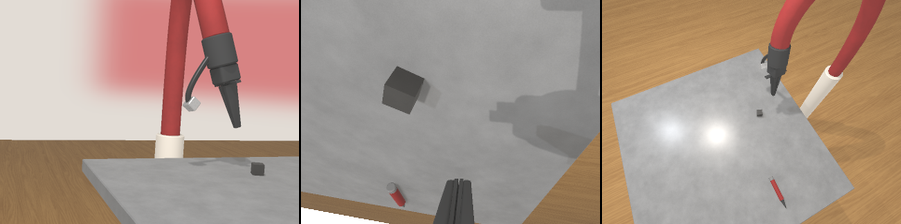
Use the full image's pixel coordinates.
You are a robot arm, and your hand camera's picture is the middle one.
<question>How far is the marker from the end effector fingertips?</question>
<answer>about 33.9 cm</answer>
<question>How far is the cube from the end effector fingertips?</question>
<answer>about 9.5 cm</answer>
